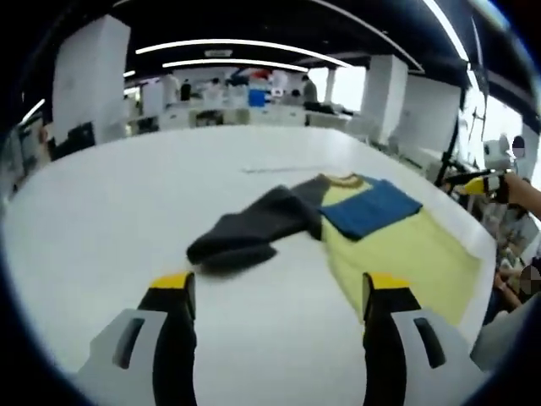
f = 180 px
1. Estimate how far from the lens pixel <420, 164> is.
341.3cm
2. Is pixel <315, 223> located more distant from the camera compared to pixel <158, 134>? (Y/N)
N
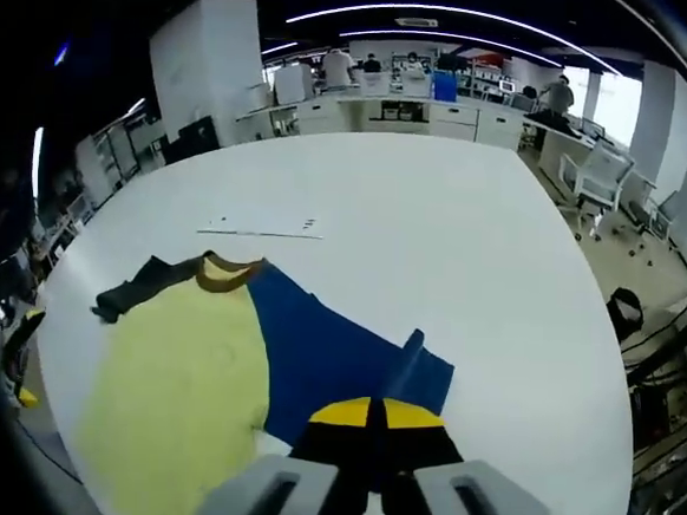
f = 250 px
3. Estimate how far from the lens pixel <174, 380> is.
21.6cm
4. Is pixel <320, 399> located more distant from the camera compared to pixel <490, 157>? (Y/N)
N
